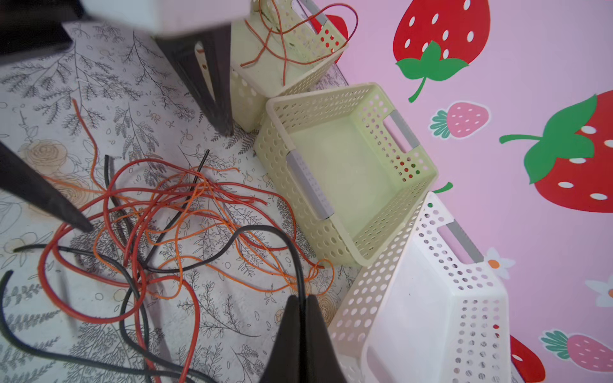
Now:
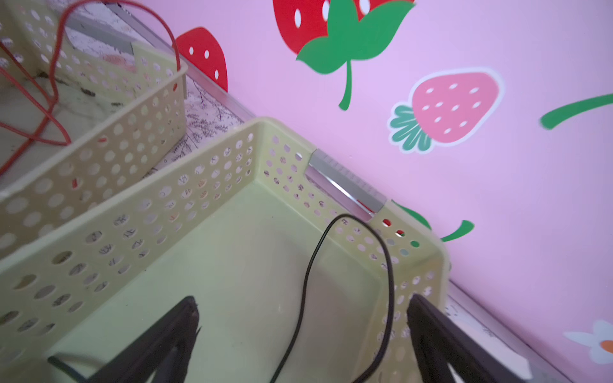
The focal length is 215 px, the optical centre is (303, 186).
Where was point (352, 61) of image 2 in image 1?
[427, 78]
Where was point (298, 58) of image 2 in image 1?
[396, 64]
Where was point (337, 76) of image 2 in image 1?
[415, 82]
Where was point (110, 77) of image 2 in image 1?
[300, 30]
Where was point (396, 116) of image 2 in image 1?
[437, 115]
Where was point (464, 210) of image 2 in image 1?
[451, 176]
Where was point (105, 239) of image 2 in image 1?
[326, 103]
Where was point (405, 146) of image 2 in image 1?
[435, 133]
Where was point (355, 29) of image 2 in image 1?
[435, 63]
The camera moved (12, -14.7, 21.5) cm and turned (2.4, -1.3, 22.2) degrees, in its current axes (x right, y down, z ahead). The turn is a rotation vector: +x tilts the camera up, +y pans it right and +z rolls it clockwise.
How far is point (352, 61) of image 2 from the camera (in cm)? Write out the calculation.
Match in image 1: (427, 78)
Lens distortion: small, but non-square pixels can throw off triangulation
Estimated depth ≈ 23.9 cm
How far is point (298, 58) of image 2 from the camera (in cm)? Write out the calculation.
Match in image 1: (396, 64)
Lens distortion: small, but non-square pixels can throw off triangulation
Estimated depth ≈ 27.6 cm
